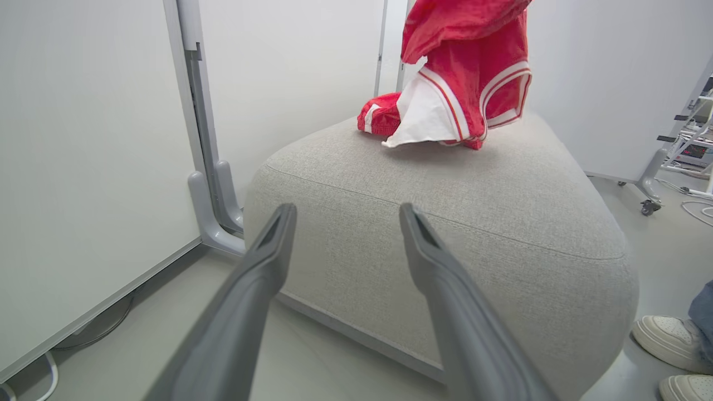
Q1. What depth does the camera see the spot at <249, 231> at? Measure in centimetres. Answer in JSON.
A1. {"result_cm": 47.8}

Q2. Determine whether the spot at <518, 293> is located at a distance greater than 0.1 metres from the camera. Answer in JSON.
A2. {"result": true}

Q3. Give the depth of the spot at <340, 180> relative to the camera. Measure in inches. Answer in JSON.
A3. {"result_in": 15.2}

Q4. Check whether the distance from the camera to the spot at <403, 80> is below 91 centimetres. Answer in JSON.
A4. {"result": false}

